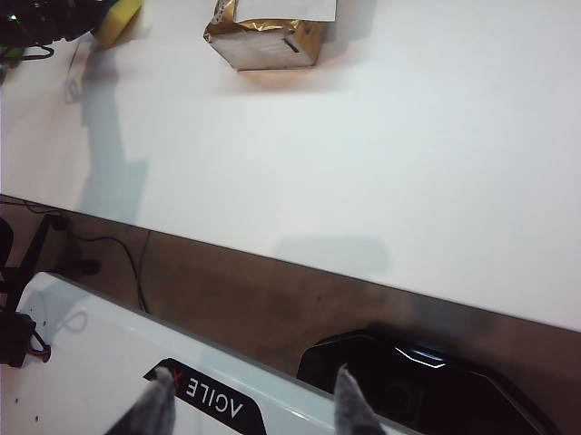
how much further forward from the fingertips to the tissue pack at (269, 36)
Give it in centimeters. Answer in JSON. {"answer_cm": 30.9}
